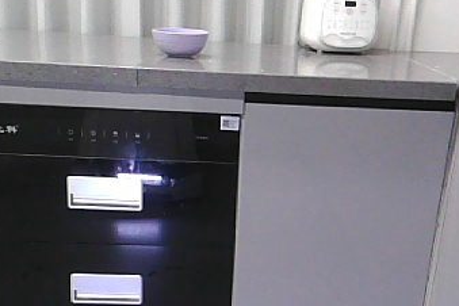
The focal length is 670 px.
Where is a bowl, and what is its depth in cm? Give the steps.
Pixel: (176, 41)
Opposite edges: (155, 42), (205, 42)
Span in pixels = 205 - 155 = 50 px
True span ≈ 11.6 cm
Depth = focal length · true span / span in pixels = 670 · 11.6 / 50 = 155.4 cm
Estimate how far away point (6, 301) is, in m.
1.598
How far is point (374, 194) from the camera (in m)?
1.540
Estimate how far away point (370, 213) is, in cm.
155.6
